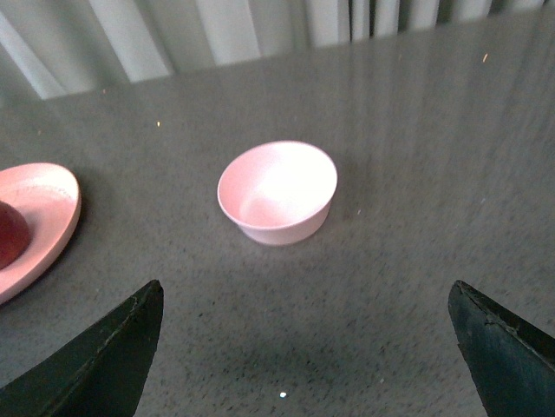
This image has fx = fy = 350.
Query: If I push the apple from its left side, will it move toward the centre or away from the centre of the photo?
Result: Toward the centre.
Query: If the image gets a direction arrow showing which way the gripper must move to reach the apple, does it point left or right?
Result: Left.
